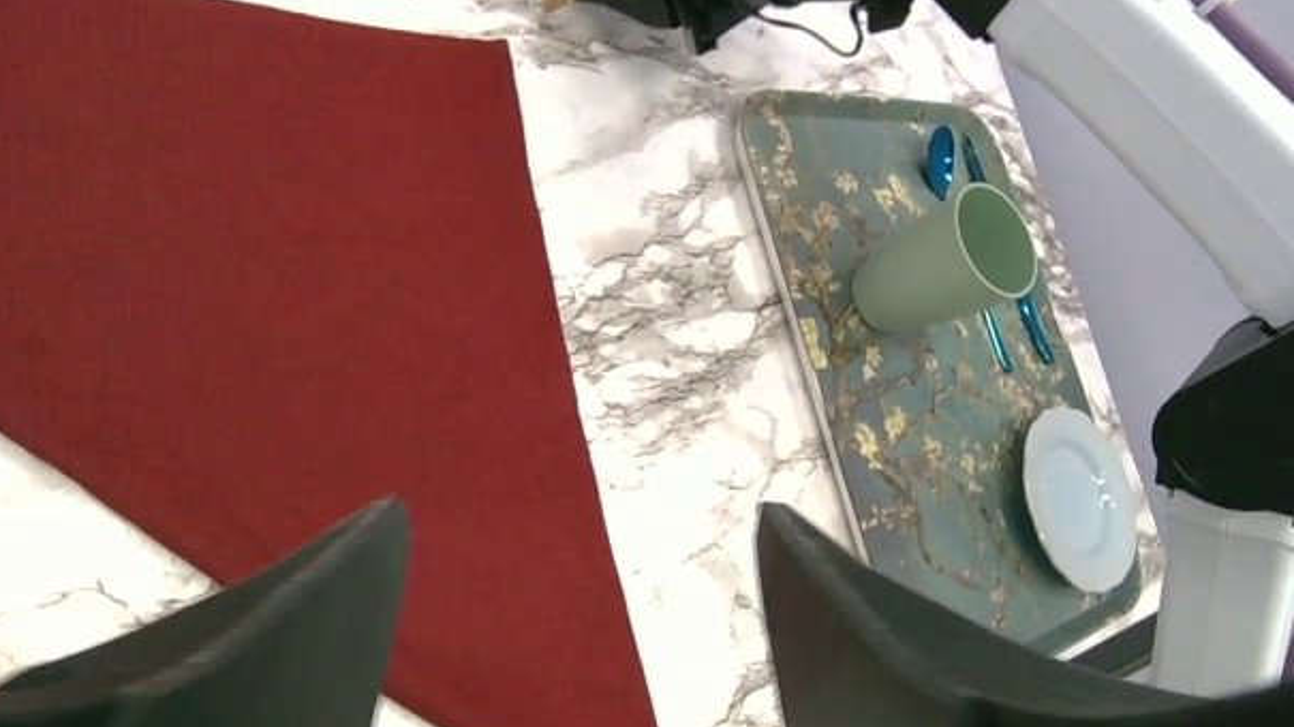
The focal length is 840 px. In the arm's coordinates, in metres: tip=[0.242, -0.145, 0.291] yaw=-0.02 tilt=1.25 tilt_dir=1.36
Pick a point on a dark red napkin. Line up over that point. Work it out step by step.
Dark red napkin: pixel (236, 272)
Going straight down, the gripper lands at: (296, 629)
Gap right in the picture ≈ -0.047 m
Gap up in the picture ≈ 0.164 m
Picture right, in the arm's axes = (cos(yaw), sin(yaw)) = (cos(-0.02), sin(-0.02)) = (1.000, -0.020)
Picture up, in the arm's axes = (-sin(yaw), cos(yaw)) = (0.020, 1.000)
Move = gap right × picture right + gap up × picture up = -0.047 × (1.000, -0.020) + 0.164 × (0.020, 1.000) = (-0.044, 0.165) m
Goal = tip + move = (0.242, -0.145) + (-0.044, 0.165) = (0.198, 0.020) m
Length of the move = √((-0.044)² + 0.165²) = 0.171 m
Lined up already (within 0.02 m)? 0.171 ≥ 0.02, so no
